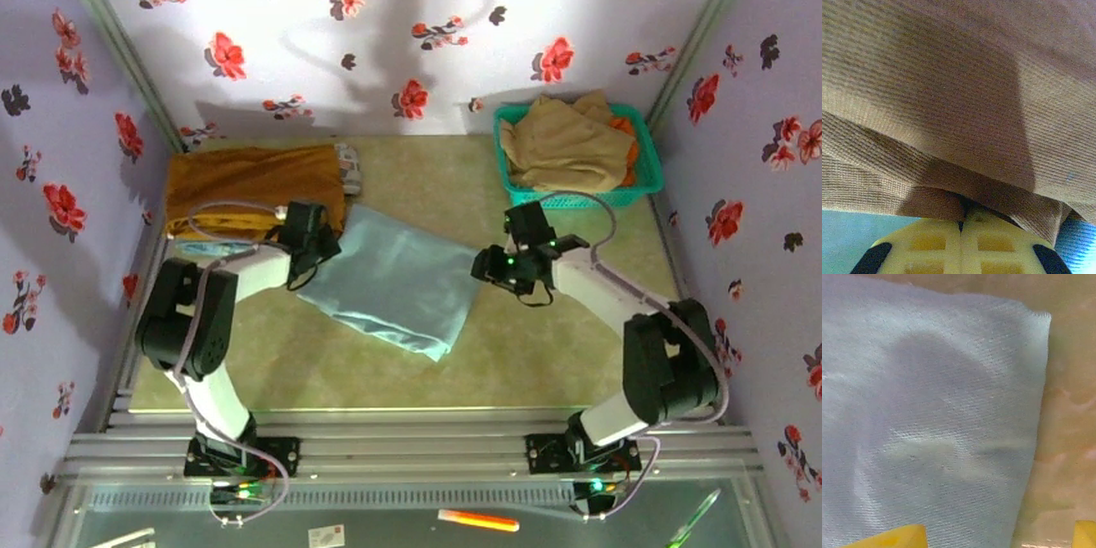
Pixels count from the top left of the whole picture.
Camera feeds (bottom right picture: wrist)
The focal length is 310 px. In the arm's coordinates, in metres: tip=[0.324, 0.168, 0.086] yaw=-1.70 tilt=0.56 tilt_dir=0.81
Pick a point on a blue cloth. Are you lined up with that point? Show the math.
Blue cloth: at (880, 423)
Where the gripper would land: (1063, 471)
Offset right in the picture ≈ -0.099 m
Offset up in the picture ≈ 0.023 m
Picture right, in the arm's axes = (cos(yaw), sin(yaw)) = (cos(-1.70), sin(-1.70)) = (-0.129, -0.992)
Picture up, in the arm's axes = (-sin(yaw), cos(yaw)) = (0.992, -0.129)
Move = offset right * picture right + offset up * picture up = -0.099 * (-0.129, -0.992) + 0.023 * (0.992, -0.129) = (0.036, 0.095) m
New position = tip + move = (0.324, 0.168) + (0.036, 0.095) = (0.360, 0.263) m
Distance to move = sqrt(0.036^2 + 0.095^2) = 0.102 m
Lined up (within 0.02 m)? 0.102 >= 0.02, so no
